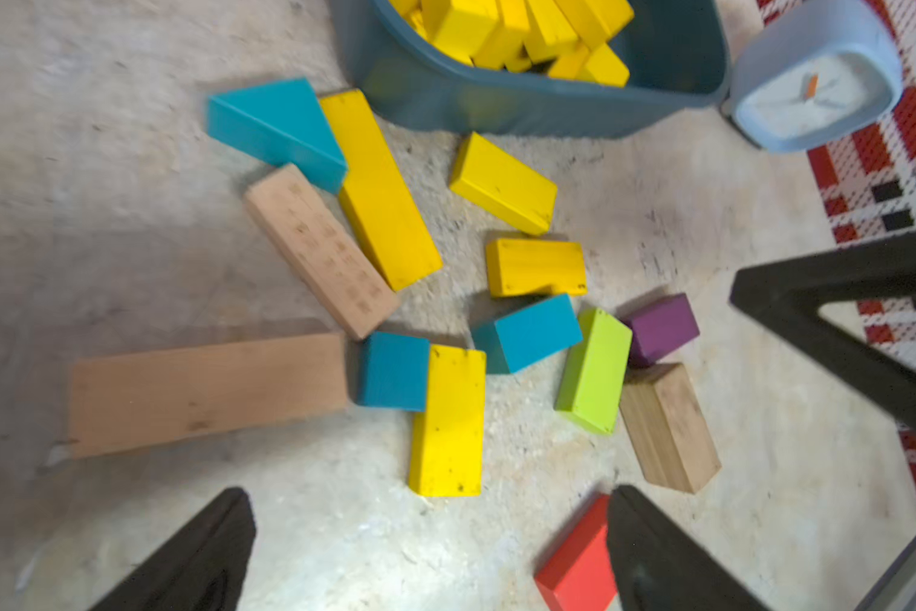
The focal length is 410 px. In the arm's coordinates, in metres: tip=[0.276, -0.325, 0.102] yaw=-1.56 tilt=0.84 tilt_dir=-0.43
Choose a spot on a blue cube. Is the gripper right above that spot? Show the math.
Blue cube: pixel (394, 375)
Where the gripper would land: (336, 458)
Error right in the picture ≈ 0.019 m
Error up in the picture ≈ 0.032 m
Picture right, in the arm's axes = (cos(yaw), sin(yaw)) = (cos(-1.56), sin(-1.56)) = (0.011, -1.000)
Picture up, in the arm's axes = (-sin(yaw), cos(yaw)) = (1.000, 0.011)
Move = error right × picture right + error up × picture up = 0.019 × (0.011, -1.000) + 0.032 × (1.000, 0.011) = (0.032, -0.019) m
Target = tip + move = (0.276, -0.325) + (0.032, -0.019) = (0.308, -0.344) m
Length of the move = √(0.032² + (-0.019)²) = 0.037 m
Lined up (within 0.02 m)? 0.037 ≥ 0.02, so no
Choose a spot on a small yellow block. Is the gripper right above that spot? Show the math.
Small yellow block: pixel (499, 184)
Where the gripper would land: (336, 458)
Error right in the picture ≈ 0.077 m
Error up in the picture ≈ 0.128 m
Picture right, in the arm's axes = (cos(yaw), sin(yaw)) = (cos(-1.56), sin(-1.56)) = (0.011, -1.000)
Picture up, in the arm's axes = (-sin(yaw), cos(yaw)) = (1.000, 0.011)
Move = error right × picture right + error up × picture up = 0.077 × (0.011, -1.000) + 0.128 × (1.000, 0.011) = (0.129, -0.076) m
Target = tip + move = (0.276, -0.325) + (0.129, -0.076) = (0.405, -0.401) m
Length of the move = √(0.129² + (-0.076)²) = 0.150 m
Lined up (within 0.02 m)? 0.150 ≥ 0.02, so no
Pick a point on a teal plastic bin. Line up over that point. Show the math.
Teal plastic bin: pixel (422, 91)
Where the gripper would land: (336, 458)
Error right in the picture ≈ 0.020 m
Error up in the picture ≈ 0.145 m
Picture right, in the arm's axes = (cos(yaw), sin(yaw)) = (cos(-1.56), sin(-1.56)) = (0.011, -1.000)
Picture up, in the arm's axes = (-sin(yaw), cos(yaw)) = (1.000, 0.011)
Move = error right × picture right + error up × picture up = 0.020 × (0.011, -1.000) + 0.145 × (1.000, 0.011) = (0.145, -0.018) m
Target = tip + move = (0.276, -0.325) + (0.145, -0.018) = (0.421, -0.343) m
Length of the move = √(0.145² + (-0.018)²) = 0.146 m
Lined up already (within 0.02 m)? 0.146 ≥ 0.02, so no
